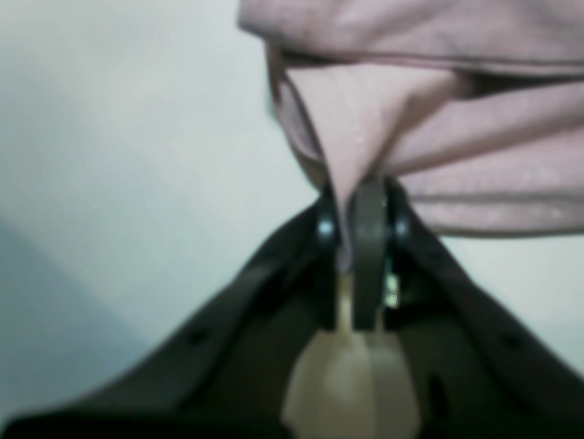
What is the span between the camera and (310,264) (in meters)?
0.093

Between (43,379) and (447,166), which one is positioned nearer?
(447,166)

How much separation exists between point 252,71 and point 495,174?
85mm

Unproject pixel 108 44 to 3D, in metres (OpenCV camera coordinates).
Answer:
(-0.059, -0.057, 0.131)

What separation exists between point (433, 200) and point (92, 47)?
12.2 cm

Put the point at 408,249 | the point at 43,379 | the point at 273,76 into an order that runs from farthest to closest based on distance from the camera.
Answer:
the point at 43,379
the point at 273,76
the point at 408,249

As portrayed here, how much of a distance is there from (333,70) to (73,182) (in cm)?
10.1

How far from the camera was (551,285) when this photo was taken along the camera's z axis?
0.118 meters

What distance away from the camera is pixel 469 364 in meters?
0.060

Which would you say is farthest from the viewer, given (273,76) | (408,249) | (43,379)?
(43,379)

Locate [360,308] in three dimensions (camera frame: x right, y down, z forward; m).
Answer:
(0.019, 0.025, 0.100)

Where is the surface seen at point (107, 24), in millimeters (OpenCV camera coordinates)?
(-58, -63, 130)

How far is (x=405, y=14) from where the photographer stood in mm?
100

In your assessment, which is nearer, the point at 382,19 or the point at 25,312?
the point at 382,19

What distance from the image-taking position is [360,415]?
0.474 feet

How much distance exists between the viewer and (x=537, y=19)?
0.315 feet

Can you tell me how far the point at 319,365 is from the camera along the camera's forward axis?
0.143m

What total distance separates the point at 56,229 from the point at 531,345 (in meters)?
0.159

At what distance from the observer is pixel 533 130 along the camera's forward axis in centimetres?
10.4

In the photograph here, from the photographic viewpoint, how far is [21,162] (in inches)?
5.81

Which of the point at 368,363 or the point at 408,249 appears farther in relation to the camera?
the point at 368,363

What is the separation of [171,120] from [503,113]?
0.108 metres

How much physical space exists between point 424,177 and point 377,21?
0.048 metres
